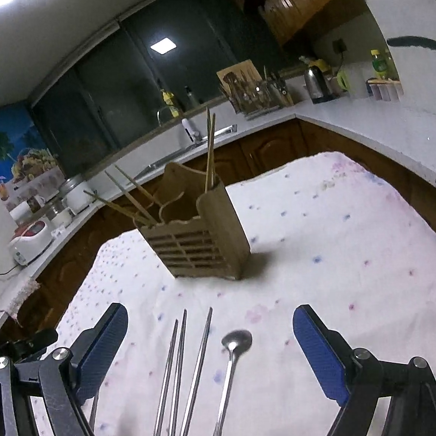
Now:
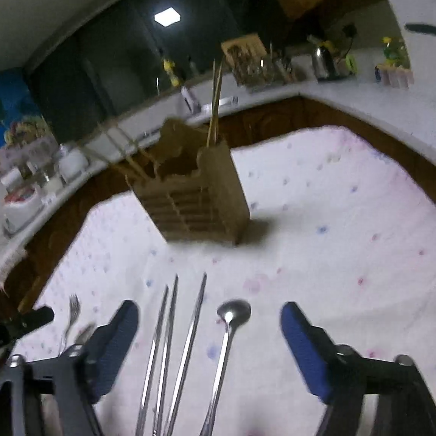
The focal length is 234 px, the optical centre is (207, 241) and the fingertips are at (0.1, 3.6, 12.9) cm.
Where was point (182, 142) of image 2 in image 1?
[183, 187]
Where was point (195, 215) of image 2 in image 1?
[199, 254]
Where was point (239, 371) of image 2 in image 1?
[242, 393]
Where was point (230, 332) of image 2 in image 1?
[233, 359]
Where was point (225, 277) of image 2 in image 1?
[228, 310]
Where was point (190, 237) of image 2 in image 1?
[196, 274]
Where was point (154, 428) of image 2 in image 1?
out of view
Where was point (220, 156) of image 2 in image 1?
[218, 199]
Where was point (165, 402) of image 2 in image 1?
[177, 422]
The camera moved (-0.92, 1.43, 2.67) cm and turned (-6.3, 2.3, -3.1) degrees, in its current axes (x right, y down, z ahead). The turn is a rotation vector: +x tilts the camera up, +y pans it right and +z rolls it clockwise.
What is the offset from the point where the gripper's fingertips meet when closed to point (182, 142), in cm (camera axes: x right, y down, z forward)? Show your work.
Same point in image 1: (183, 187)
Lens distortion: too large to triangulate
Depth ≈ 30.0 cm
Right of the camera ≈ -3.4 cm
Down from the camera ≈ -13.5 cm
Offset = (right, down, depth) − fingertips = (-3.4, -13.5, 30.0) − (0.1, 3.6, 12.9) = (-3.5, -17.1, 17.1) cm
Between the fingers? no
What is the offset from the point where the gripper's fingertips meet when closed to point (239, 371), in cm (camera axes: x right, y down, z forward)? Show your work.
Same point in image 1: (242, 393)
Lens distortion: large, but it mostly cancels out here
Corrected for the turn = (242, 393) rotated by (6.3, -2.3, 3.1) degrees = (224, 359)
Shift in x = 224 − 239 = -15 px
Pixels from centre = 224 − 207 = 17 px
Depth = (focal length × move right − pixels from centre × move ahead) ÷ shift = (234 × (-0.92) − 17 × 2.67) ÷ (-15) = (-215.28 − 45.39) ÷ (-15) = -260.67 ÷ (-15) = 17.4 cm
Right of the camera ≈ 2.7 cm
Down from the camera ≈ 11.0 cm
Offset = (right, down, depth) − fingertips = (2.7, 11.0, 17.4) − (0.1, 3.6, 12.9) = (2.6, 7.4, 4.5) cm
Between the fingers? no
